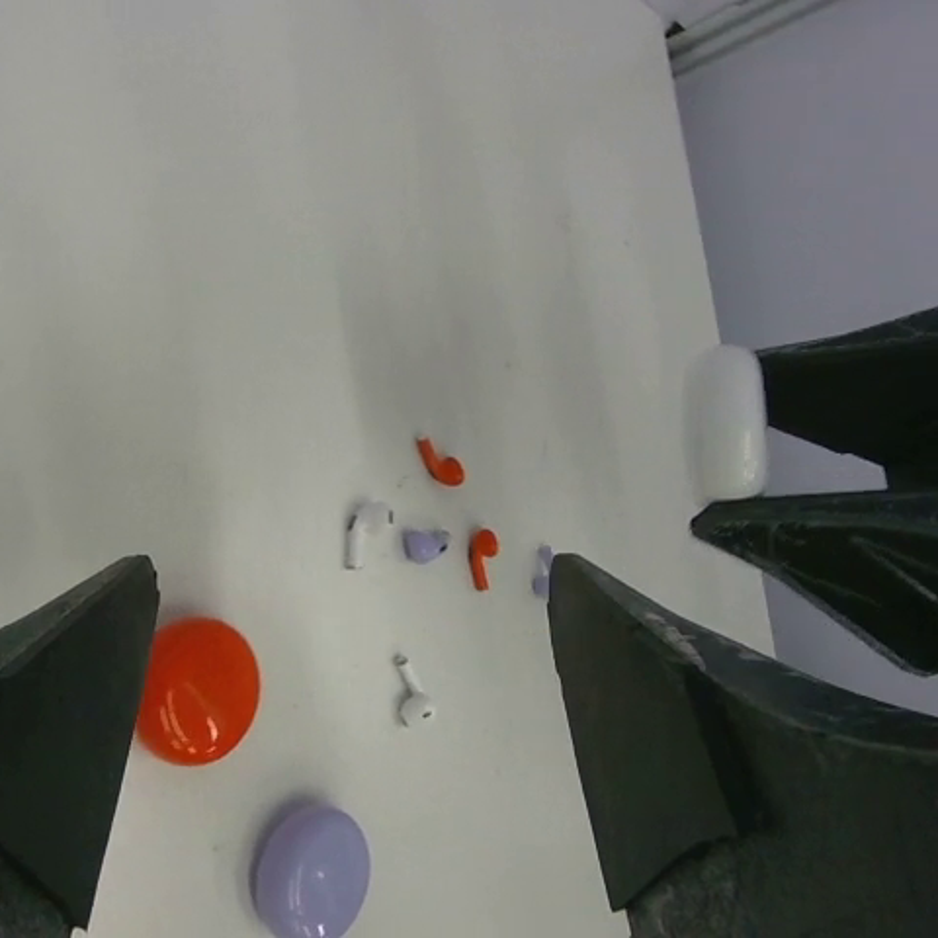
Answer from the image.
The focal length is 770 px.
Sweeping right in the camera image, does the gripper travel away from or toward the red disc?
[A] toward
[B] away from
[B] away from
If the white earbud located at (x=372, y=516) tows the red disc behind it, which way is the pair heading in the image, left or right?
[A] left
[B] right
[B] right
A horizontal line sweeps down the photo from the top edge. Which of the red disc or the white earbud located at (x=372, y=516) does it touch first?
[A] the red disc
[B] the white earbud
[B] the white earbud
